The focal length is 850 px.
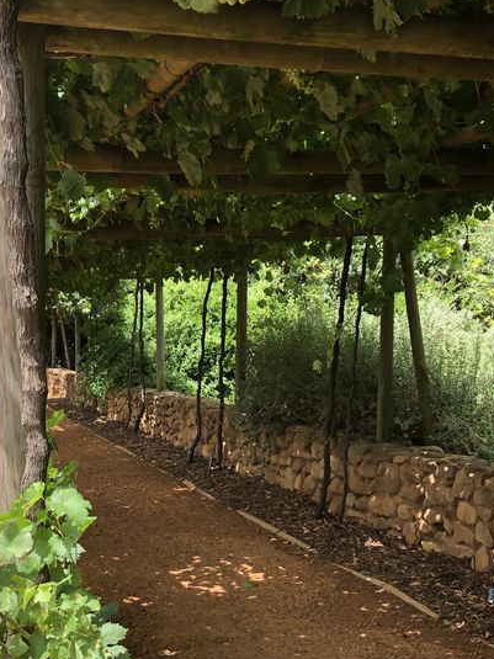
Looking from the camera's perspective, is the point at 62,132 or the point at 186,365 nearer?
the point at 62,132

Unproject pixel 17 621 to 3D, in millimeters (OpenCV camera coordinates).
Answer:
(-587, 750, 2100)

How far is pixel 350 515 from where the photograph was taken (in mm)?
7540

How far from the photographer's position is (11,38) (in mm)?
2675

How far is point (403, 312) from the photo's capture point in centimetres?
1093

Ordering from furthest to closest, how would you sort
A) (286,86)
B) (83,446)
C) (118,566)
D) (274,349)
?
1. (83,446)
2. (274,349)
3. (118,566)
4. (286,86)

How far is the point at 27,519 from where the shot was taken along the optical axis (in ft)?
7.25

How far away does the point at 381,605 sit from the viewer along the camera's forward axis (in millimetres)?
5453

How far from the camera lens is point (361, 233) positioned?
8272 millimetres

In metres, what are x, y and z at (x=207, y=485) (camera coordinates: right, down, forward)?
(-0.45, 1.77, 9.52)

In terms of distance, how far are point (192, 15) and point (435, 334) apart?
276 inches

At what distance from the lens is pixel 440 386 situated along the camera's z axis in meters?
8.20

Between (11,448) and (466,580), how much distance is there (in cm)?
402

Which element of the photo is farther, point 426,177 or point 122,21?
point 426,177

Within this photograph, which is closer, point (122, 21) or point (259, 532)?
point (122, 21)

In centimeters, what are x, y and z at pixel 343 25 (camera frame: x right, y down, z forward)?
(32, -102, 301)

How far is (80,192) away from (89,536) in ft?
14.1

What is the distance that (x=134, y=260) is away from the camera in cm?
1240

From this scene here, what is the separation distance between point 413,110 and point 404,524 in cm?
334

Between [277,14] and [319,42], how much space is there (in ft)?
0.65

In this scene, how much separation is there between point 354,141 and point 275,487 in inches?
177

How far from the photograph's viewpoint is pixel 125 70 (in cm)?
381

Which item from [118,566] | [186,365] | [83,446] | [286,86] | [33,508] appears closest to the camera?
[33,508]
